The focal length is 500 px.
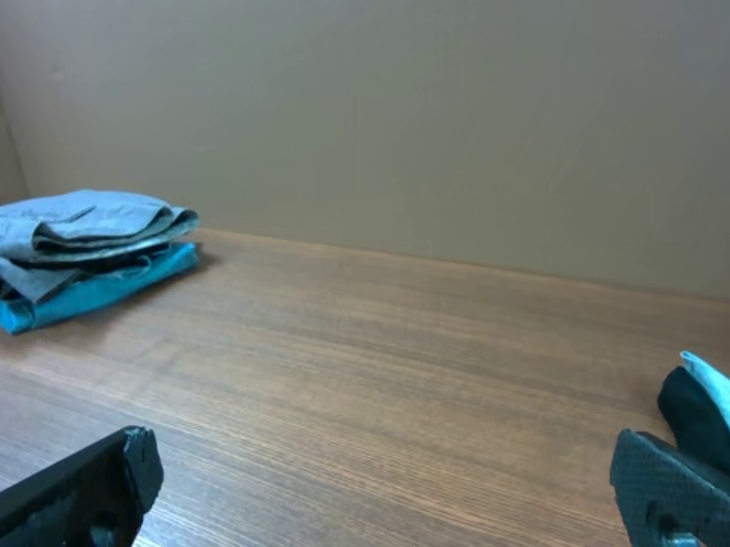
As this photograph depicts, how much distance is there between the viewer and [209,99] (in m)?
0.70

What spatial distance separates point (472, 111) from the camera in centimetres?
55.7

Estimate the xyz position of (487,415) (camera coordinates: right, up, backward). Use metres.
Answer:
(0.095, -0.110, -0.378)

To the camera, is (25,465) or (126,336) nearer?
(25,465)

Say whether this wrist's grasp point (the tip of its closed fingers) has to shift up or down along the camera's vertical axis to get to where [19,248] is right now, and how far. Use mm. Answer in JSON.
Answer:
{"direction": "up", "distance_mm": 59}

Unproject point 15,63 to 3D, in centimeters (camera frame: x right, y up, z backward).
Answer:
(-57.9, 35.0, -83.7)

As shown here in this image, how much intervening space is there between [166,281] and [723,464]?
586mm

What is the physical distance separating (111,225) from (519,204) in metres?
0.48

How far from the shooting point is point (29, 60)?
2.694 ft

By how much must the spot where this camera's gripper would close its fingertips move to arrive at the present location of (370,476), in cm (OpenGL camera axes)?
(0.0, -10.1, -23.4)

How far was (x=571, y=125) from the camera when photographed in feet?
1.70

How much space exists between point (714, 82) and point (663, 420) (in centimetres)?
32.4

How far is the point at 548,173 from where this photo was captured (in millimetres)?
549

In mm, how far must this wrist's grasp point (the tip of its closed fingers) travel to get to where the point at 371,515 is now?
235

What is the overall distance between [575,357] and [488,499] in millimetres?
188

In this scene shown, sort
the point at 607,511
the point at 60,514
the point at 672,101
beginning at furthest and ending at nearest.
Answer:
the point at 672,101 > the point at 607,511 > the point at 60,514

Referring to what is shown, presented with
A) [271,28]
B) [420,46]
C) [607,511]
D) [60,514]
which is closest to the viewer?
[60,514]

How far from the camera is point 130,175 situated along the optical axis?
0.83 m

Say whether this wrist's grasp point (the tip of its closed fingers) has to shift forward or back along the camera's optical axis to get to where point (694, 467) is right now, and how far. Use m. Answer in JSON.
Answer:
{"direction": "back", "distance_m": 0.022}

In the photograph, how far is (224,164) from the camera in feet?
2.43

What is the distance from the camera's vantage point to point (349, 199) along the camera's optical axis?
0.67 metres

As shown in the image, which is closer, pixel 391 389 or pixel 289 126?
pixel 391 389

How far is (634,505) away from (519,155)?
517 mm

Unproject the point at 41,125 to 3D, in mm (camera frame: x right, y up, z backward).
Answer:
(-561, 258, -875)

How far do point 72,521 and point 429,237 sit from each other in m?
0.59

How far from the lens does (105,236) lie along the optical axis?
1.846 ft
